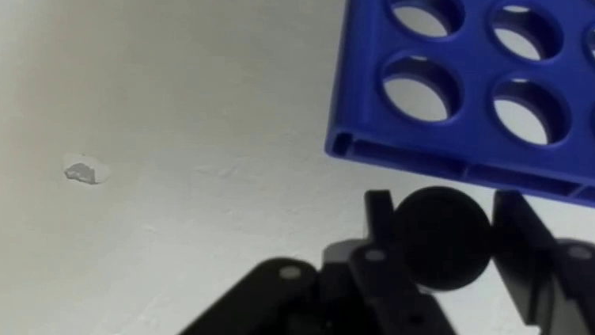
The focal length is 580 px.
As seen in the photo, which lies farther from the camera: the spot at (262, 287) or the spot at (419, 169)?
The spot at (419, 169), by depth.
From the camera, how far is the spot at (291, 112)? No need to be exact.
30cm or so.
Do you think the spot at (58, 241) or the spot at (510, 160) is closer to the camera?
The spot at (510, 160) is nearer.
Estimate how far from the lens the spot at (493, 51) is. No need to be exact.
About 18cm from the camera.
